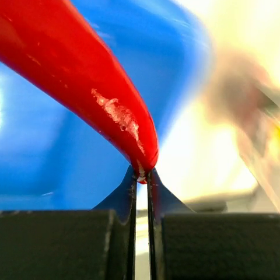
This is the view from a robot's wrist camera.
How far back from the lens is the red chili pepper at (74,76), in cm? Reply in plain English.
Around 8.1 centimeters.
How far back from the lens is the surface at (186,65), in cm? Reply in plain English.
Around 21.1 centimeters.
How far back from the lens is the surface at (235,40), in cm? Reply in plain English.
Around 37.4 centimeters.
How far back from the lens is the surface at (111,259), in cm? Reply in plain English.
Around 3.9 centimeters.
How far back from the lens is the surface at (212,35), in cm? Reply in plain English.
Around 34.5 centimeters.
How far back from the lens is the surface at (233,105), in cm? Reply in plain English.
Around 46.3 centimeters.
How far from the camera would you say the surface at (133,161) is, in cm? Reply in plain English.
Somewhere near 11.9 centimeters.
How far from the red chili pepper at (74,76) is the surface at (216,70), in cm? Reply in plain English.
Roughly 35.6 centimeters in a straight line.
